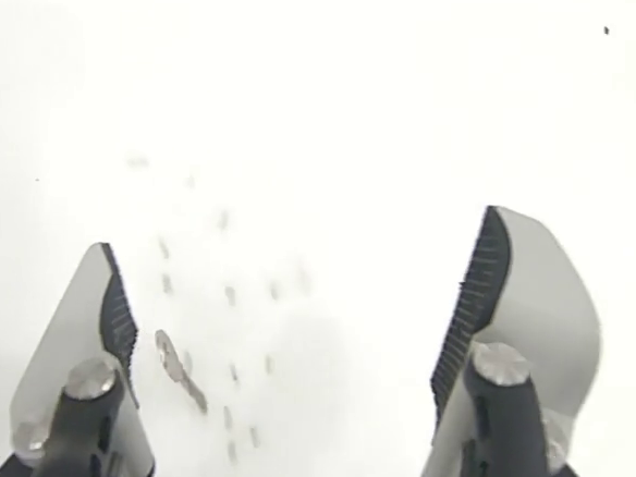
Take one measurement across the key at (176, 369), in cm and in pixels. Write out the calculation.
True size ≈ 3.5 cm
Opposite edges: (154, 332), (203, 413)
Apparent size = √((203 − 154)² + (413 − 332)²) = 95 px
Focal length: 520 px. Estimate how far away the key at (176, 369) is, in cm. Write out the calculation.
Depth = focal length × true size / apparent size = 520 × 3.5 / 95 = 19.2 cm
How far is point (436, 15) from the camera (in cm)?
26.1
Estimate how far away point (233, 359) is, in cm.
19.9
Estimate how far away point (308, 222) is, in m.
0.219
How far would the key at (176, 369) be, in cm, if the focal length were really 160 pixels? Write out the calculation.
Depth = focal length × true size / apparent size = 160 × 3.5 / 95 = 5.9 cm
